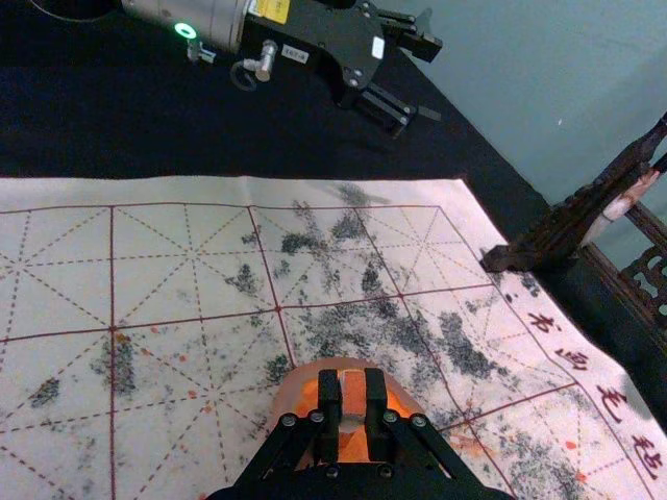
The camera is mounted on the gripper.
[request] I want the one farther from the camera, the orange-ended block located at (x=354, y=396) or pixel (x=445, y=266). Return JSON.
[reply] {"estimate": "pixel (x=445, y=266)"}
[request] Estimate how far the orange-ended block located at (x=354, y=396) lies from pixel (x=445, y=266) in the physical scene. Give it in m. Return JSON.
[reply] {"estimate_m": 0.22}
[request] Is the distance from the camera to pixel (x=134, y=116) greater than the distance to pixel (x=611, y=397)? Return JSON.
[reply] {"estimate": true}
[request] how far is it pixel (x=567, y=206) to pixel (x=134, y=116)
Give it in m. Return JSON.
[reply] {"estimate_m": 0.38}
